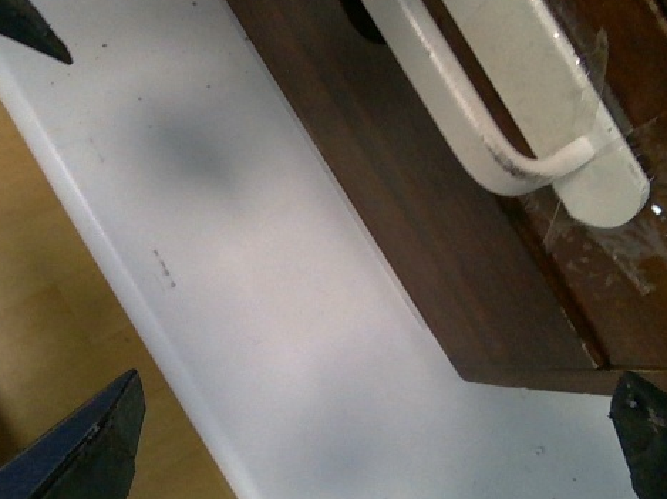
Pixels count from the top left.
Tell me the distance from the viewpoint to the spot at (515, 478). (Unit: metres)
0.32 m
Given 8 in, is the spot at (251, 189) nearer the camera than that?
Nope
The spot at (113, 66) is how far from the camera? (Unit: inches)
12 in
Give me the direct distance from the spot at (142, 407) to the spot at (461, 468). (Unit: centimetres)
25 cm
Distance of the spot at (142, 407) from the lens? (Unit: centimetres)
10 cm
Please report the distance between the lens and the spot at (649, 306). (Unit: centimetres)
18 cm
